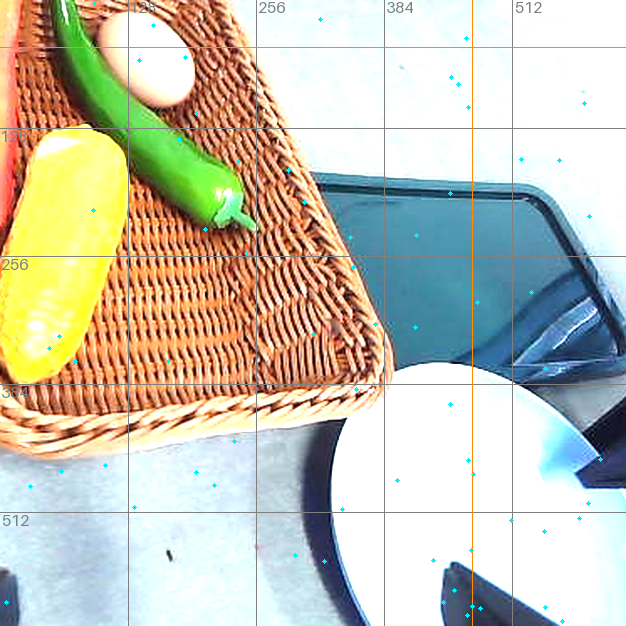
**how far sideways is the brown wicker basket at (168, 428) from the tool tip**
Left: 1.0 inches

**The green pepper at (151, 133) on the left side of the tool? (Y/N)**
Y

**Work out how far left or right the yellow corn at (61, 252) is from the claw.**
Left: 2.8 inches

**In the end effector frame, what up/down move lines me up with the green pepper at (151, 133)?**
Up: 2.5 inches

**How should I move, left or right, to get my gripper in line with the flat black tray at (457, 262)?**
Right

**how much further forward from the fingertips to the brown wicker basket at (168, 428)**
6.5 inches

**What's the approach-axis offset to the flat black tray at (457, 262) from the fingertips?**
16.2 inches

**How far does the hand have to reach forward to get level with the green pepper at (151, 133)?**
12.6 inches

